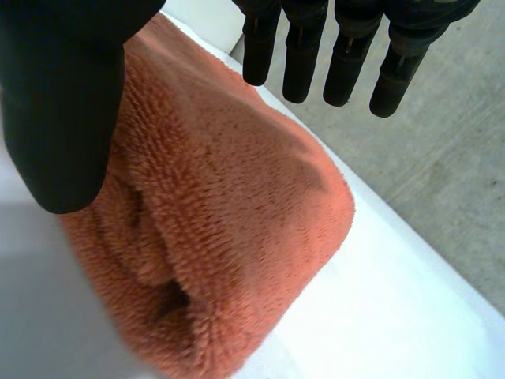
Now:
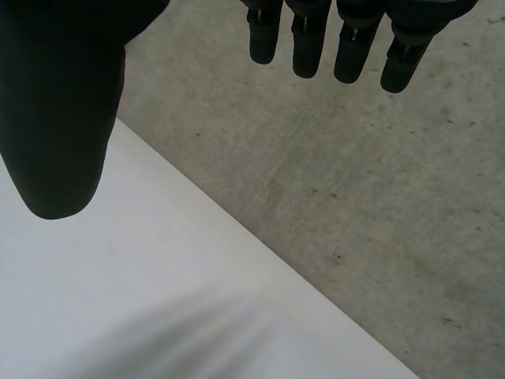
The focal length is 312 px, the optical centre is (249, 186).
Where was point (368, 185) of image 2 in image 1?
out of view
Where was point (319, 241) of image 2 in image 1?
[491, 240]
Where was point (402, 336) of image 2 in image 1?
out of view
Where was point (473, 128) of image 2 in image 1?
out of view
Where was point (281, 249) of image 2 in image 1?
[436, 240]
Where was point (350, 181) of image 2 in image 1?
out of view
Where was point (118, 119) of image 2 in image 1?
hidden
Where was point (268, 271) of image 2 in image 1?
[437, 266]
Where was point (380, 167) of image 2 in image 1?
out of view
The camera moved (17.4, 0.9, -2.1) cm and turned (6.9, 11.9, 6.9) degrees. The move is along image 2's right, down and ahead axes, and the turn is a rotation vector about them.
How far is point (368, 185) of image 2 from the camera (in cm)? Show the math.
Same point in image 1: out of view, so can't triangulate
Estimated depth ≈ 58.8 cm
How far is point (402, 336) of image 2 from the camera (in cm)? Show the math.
Same point in image 1: out of view, so can't triangulate
Estimated depth ≈ 54.7 cm
